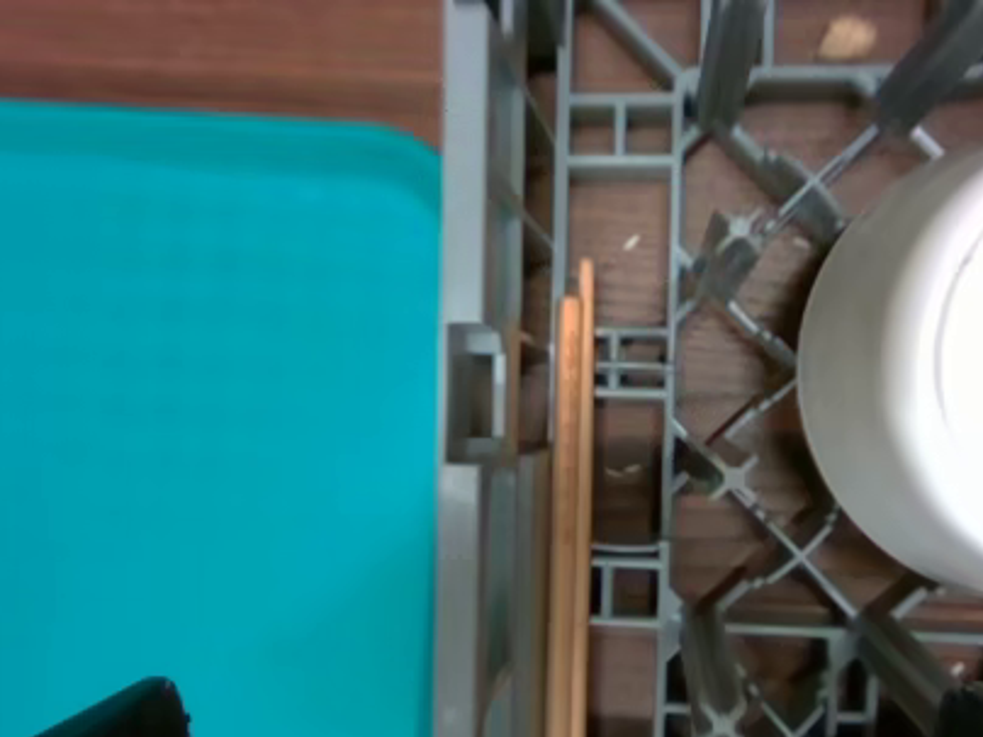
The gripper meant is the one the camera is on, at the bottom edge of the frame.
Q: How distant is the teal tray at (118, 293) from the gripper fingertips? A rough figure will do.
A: 0.25 metres
